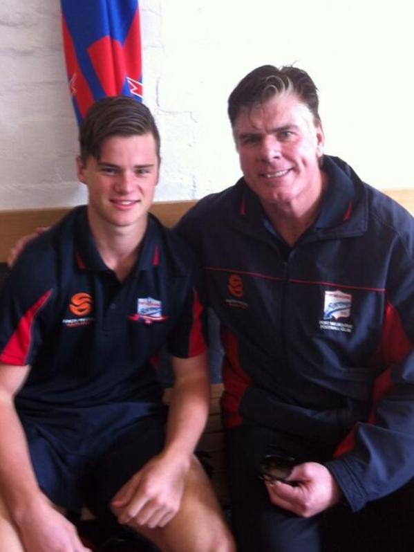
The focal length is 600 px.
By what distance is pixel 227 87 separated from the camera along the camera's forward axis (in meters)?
1.71

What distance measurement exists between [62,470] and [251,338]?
53 cm

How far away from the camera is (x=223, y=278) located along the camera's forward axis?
1463 mm

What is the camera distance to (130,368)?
1441mm

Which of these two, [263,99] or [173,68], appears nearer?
[263,99]

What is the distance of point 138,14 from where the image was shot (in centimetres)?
149

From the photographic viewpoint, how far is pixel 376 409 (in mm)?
1334

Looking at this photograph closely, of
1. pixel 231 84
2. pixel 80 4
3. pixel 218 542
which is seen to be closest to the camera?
pixel 218 542

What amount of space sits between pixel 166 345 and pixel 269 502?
0.44 m

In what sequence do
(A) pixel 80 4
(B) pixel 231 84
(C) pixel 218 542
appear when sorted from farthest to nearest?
(B) pixel 231 84, (A) pixel 80 4, (C) pixel 218 542

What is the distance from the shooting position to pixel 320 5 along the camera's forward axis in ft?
5.57

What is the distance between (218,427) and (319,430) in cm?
39

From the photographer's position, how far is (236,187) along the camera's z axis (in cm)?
149

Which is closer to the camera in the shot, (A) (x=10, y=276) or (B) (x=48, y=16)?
(A) (x=10, y=276)

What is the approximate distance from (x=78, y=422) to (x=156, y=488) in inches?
10.0

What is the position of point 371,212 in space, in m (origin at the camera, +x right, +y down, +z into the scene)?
(0.36, -0.14, 1.33)

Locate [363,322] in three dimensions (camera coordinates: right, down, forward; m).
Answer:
(0.35, 0.10, 1.35)

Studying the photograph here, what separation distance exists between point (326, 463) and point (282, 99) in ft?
2.56

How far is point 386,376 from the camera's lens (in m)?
1.36

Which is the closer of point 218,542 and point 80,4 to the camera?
point 218,542

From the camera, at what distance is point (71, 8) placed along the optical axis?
146 centimetres

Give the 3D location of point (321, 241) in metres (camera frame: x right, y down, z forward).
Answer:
(0.25, -0.08, 1.34)

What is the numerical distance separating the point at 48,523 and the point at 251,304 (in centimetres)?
63
